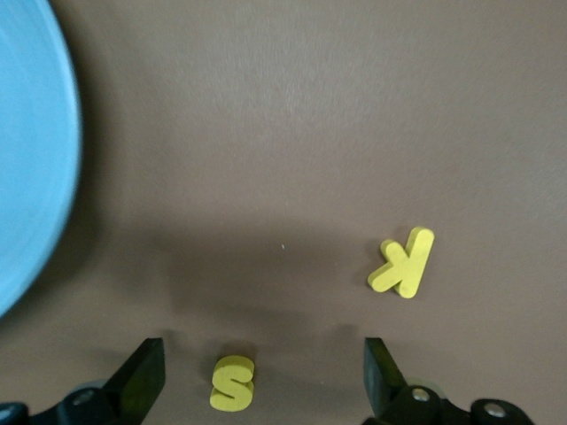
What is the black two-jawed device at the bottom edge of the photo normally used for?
It is a gripper, normally used for grasping and picking up objects.
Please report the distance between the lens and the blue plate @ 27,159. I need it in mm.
137
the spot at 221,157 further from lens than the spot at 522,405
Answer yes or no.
No.
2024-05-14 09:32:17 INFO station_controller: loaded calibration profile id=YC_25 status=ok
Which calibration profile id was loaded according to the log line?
YC_25
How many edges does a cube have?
12 edges
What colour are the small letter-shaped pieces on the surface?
The small letter-shaped pieces are yellow.
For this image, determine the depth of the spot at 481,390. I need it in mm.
173
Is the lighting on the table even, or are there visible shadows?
There are visible soft shadows
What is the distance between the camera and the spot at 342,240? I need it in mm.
158
